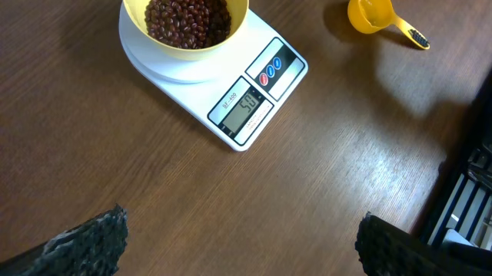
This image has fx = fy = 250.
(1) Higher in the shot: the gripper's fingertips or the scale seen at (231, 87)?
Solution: The scale seen at (231, 87).
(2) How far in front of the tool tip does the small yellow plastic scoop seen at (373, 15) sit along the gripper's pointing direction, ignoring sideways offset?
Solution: 325 mm.
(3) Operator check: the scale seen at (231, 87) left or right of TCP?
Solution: Left.
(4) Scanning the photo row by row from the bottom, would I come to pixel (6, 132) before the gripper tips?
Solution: No.
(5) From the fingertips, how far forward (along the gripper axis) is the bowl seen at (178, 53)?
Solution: 183 mm.
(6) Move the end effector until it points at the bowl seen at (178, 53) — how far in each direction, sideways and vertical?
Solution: Left by 65 mm and up by 40 mm.
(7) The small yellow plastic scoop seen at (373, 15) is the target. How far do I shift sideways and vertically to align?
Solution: Right by 182 mm and up by 74 mm.
